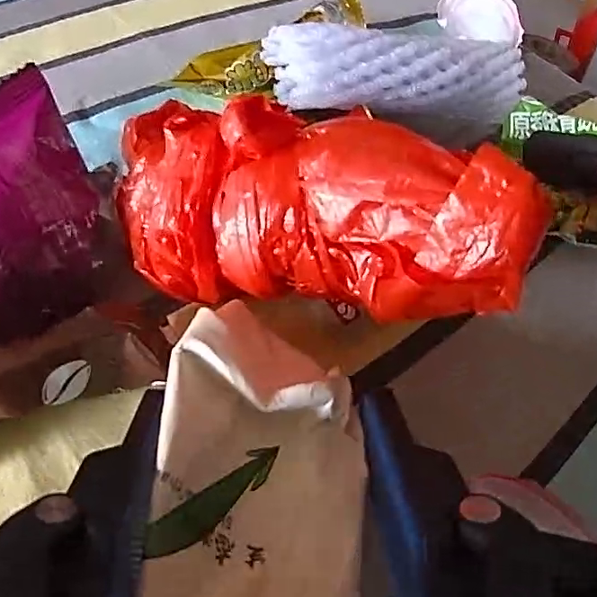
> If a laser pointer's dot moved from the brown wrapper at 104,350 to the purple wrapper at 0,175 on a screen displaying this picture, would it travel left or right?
Left
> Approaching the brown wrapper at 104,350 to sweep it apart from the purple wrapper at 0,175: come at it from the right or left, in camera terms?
Left
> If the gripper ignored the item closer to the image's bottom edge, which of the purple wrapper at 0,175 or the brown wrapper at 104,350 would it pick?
The purple wrapper
